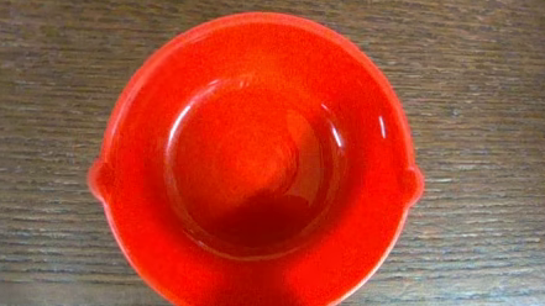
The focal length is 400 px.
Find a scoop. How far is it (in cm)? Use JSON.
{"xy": [257, 180], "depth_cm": 9.8}
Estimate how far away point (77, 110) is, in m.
0.10
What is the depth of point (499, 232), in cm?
10.8
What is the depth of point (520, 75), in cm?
10.6
